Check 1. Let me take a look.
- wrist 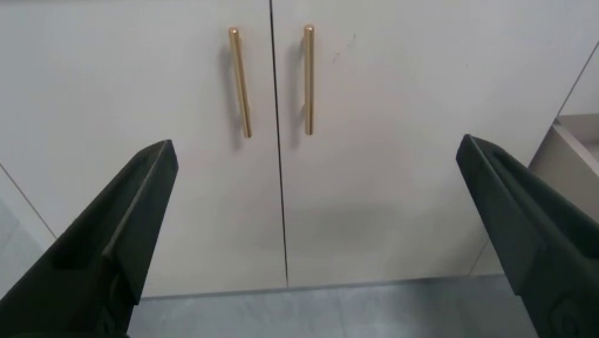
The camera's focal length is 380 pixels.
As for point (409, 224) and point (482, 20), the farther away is point (409, 224).
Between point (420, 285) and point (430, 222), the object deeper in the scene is point (420, 285).
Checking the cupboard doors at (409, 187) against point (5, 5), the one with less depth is point (5, 5).
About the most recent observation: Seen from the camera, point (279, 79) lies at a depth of 46 cm.
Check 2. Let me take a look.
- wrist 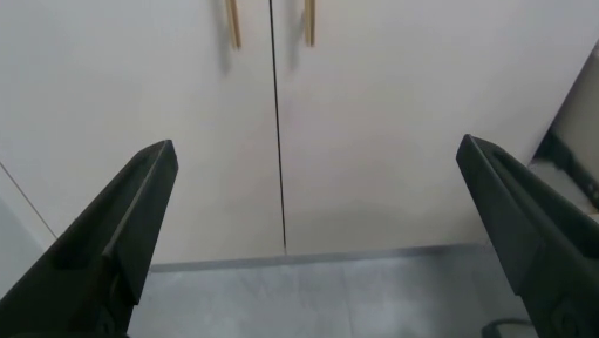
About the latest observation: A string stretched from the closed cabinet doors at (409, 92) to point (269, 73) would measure 18 cm.
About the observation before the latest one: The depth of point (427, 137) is 54 cm.
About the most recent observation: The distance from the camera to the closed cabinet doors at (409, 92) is 48 cm.
